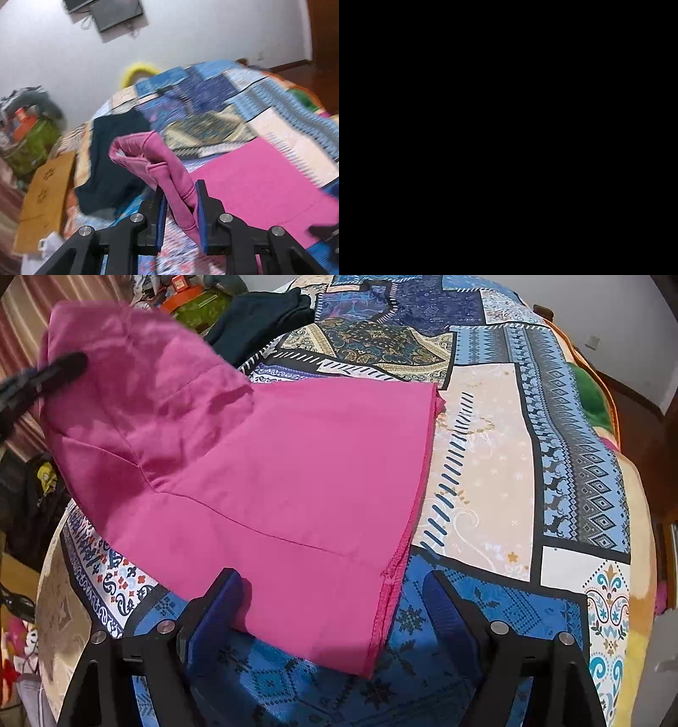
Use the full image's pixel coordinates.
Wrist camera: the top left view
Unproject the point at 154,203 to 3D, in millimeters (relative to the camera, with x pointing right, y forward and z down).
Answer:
(-9, 89, 37)

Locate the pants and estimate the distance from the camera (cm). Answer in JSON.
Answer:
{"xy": [250, 180], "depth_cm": 26.0}

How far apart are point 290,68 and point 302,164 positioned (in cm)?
209.8

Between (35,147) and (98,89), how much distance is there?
0.793m

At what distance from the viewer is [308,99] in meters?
0.375

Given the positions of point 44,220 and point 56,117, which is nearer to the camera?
point 44,220

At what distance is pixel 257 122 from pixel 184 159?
236mm

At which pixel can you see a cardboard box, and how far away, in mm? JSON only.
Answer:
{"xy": [44, 194], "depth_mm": 570}

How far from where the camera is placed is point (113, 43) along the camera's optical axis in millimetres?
1259

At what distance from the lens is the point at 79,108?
4.992ft

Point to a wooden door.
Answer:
(328,33)

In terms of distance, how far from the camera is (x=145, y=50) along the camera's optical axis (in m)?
1.351

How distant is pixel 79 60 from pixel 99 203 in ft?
4.583

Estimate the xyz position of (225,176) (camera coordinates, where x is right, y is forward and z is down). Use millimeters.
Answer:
(99, 288, 71)

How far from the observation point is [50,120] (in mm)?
1423

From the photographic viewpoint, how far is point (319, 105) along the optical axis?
0.345 m

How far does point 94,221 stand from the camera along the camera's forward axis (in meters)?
0.384

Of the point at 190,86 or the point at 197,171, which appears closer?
the point at 197,171

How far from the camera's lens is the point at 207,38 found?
1.369 metres

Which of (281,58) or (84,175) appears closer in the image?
(84,175)
